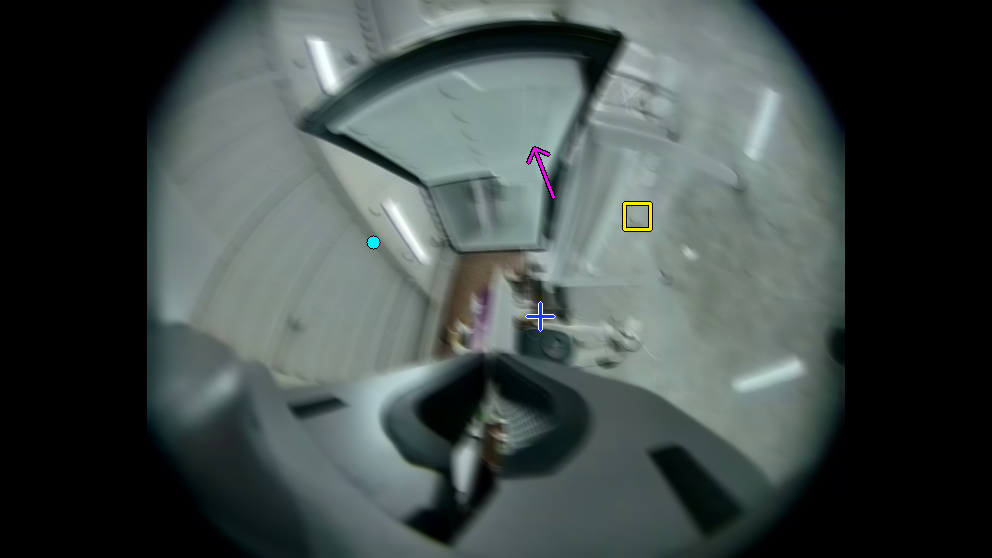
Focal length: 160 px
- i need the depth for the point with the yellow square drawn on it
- That's 0.98 m.
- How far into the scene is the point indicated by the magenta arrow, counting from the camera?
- Approximately 0.33 m.
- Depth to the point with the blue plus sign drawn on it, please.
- Close to 3.00 m.
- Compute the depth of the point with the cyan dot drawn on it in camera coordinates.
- I'd estimate 2.05 m.
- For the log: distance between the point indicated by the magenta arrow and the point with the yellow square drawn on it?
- Approximately 1.20 m.
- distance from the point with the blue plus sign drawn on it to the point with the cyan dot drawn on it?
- About 3.05 m.
